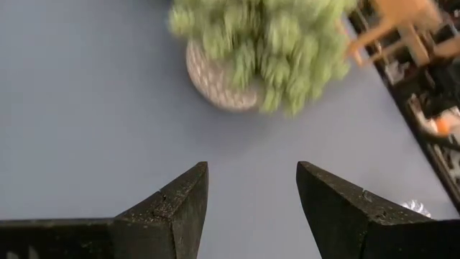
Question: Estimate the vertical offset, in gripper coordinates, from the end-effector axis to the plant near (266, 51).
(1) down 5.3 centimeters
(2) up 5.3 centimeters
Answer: 2

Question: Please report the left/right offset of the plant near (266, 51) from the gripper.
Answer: right 1.2 centimeters

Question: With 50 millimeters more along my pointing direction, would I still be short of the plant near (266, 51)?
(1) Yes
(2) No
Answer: 1

